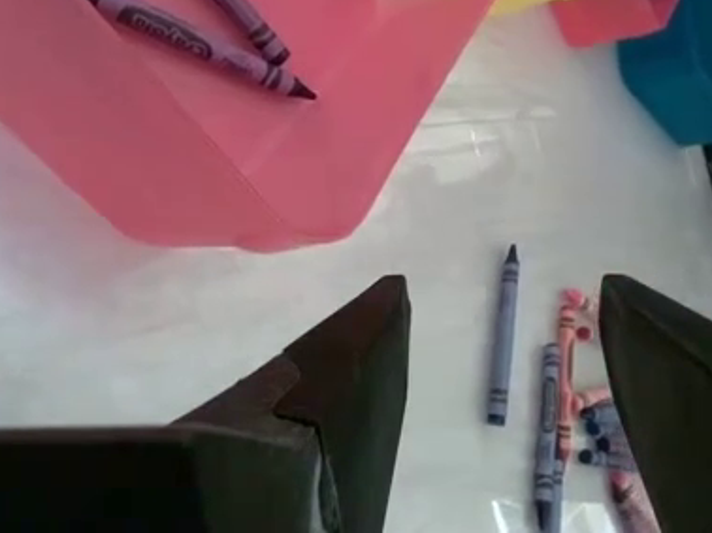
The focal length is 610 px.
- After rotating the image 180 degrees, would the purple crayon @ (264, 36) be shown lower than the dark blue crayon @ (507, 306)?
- yes
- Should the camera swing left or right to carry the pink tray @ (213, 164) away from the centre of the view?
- right
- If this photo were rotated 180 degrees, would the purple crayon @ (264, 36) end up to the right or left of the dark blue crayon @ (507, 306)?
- right
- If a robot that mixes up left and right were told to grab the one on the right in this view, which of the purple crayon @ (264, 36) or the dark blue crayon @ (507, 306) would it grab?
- the purple crayon
